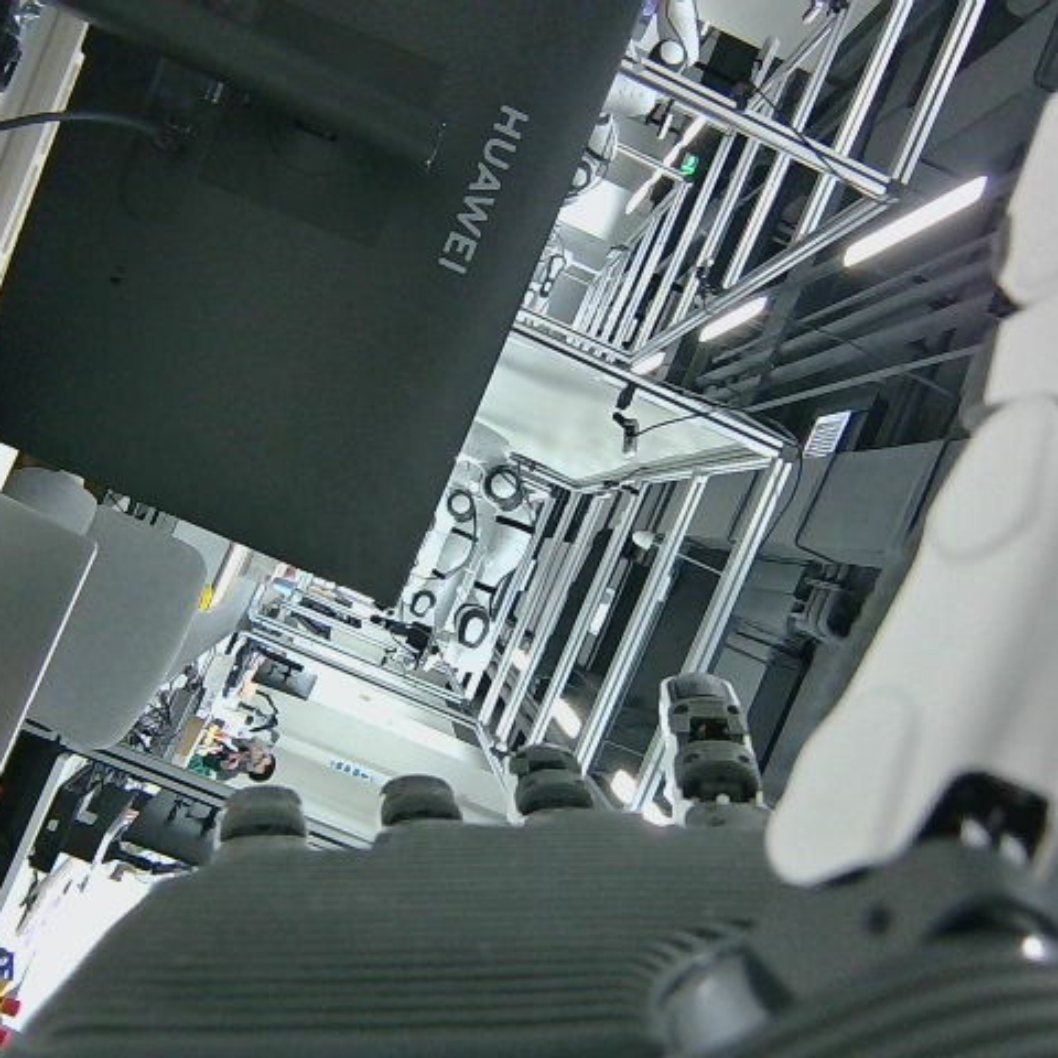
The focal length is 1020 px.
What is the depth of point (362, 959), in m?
0.085
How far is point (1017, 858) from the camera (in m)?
0.077
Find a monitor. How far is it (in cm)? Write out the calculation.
Position in the image: (289, 265)
Opposite edges: (85, 126), (519, 304)
Apparent size = √((519 − 85)² + (304 − 126)²) = 469 px
Actual size ≈ 29.9 cm
Depth = focal length × actual size ÷ apparent size = 1020 × 29.9 ÷ 469 = 65.0 cm
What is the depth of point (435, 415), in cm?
65.1
